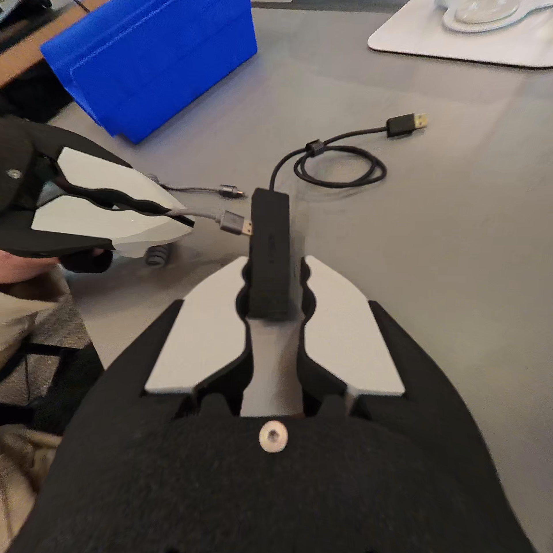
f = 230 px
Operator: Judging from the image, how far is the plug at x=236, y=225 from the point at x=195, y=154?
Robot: 213 mm
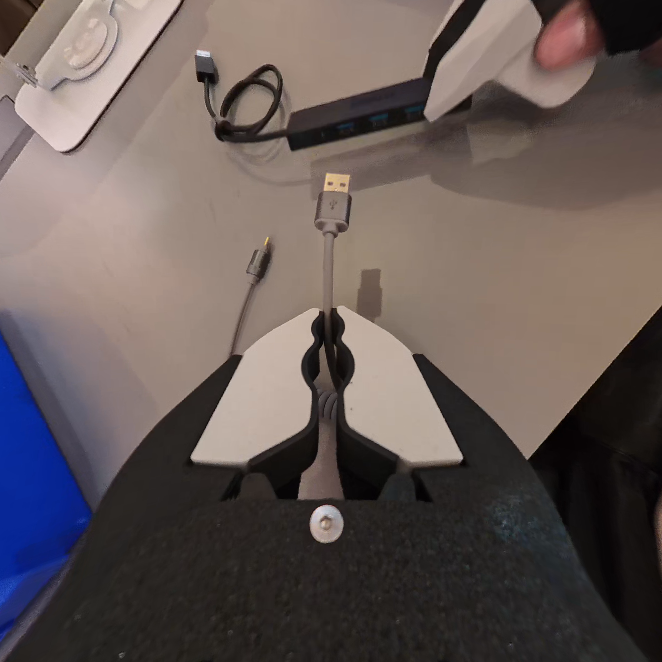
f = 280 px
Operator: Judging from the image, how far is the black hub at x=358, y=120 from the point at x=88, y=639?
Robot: 214 mm
